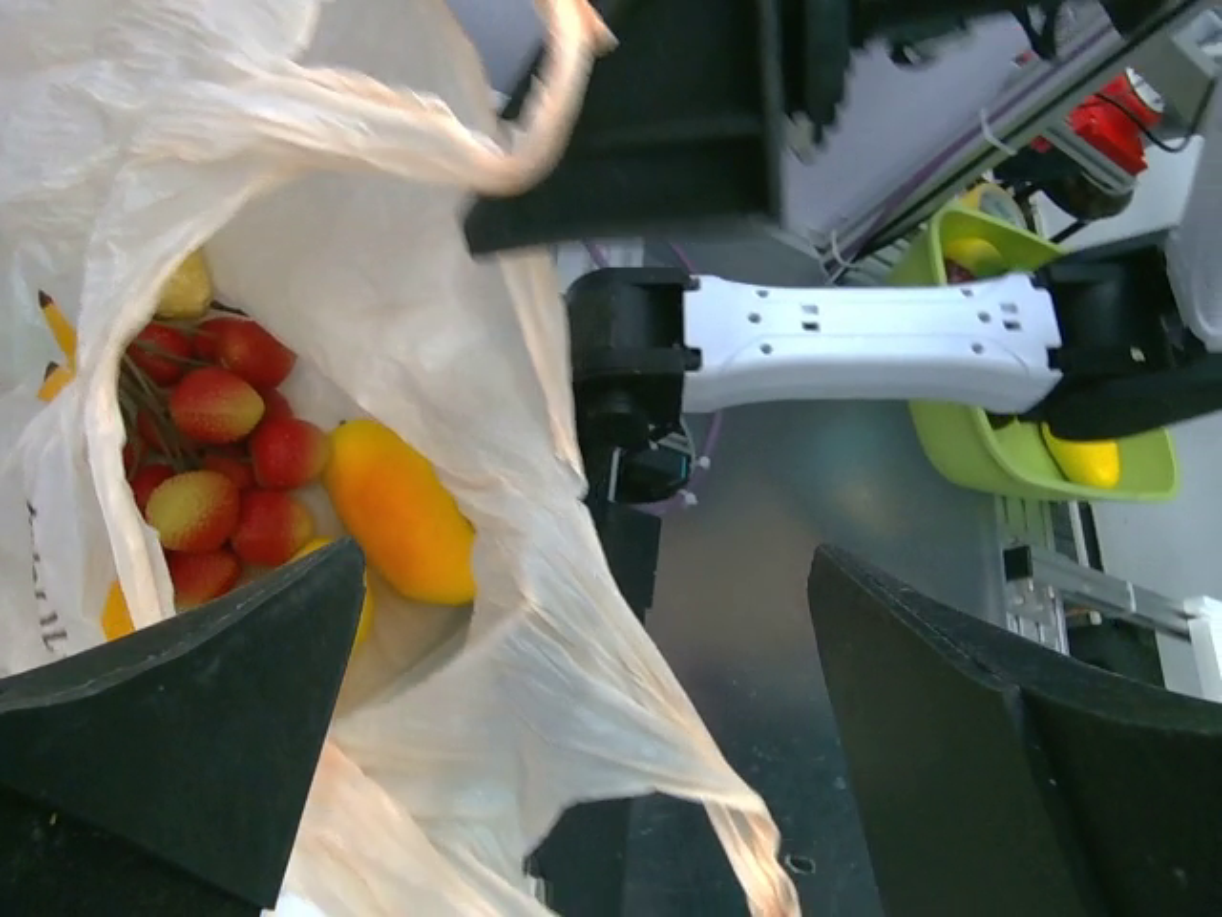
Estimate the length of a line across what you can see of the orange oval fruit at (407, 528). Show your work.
Physical size: about 11.4 cm
Edge pixels: (340, 427), (458, 605)
Size in pixels = sqrt((458 - 340)^2 + (605 - 427)^2) = 214 px
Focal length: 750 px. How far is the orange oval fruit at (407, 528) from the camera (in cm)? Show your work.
Depth = focal length * physical size / size in pixels = 750 * 11.4 / 214 = 40.0 cm
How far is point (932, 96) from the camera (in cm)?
58.5
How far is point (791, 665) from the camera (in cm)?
54.7
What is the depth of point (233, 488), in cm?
35.2
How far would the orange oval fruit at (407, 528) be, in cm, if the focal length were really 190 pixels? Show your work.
Depth = focal length * physical size / size in pixels = 190 * 11.4 / 214 = 10.1 cm
